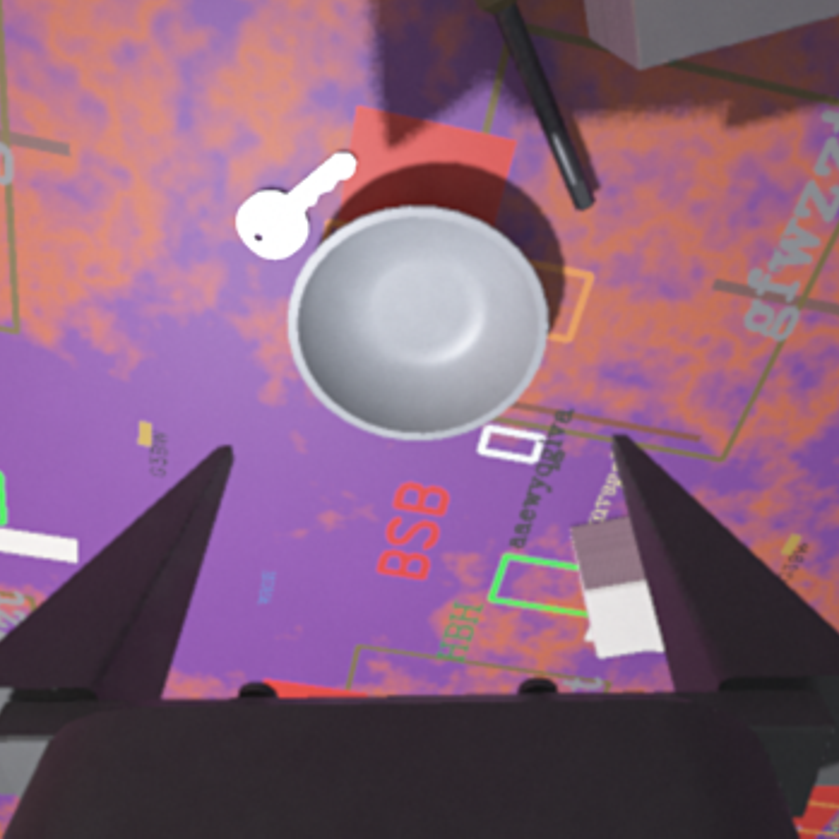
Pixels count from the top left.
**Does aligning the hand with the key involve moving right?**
No.

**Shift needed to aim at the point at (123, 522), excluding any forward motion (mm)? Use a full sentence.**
Aiming the tool tip at the point at (123, 522) without moving forward requires 132 mm left and 127 mm down.

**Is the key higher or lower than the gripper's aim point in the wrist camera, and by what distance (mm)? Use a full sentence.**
Seen from the wrist camera, the key sits off the gripper axis vertically, at 13 mm up.

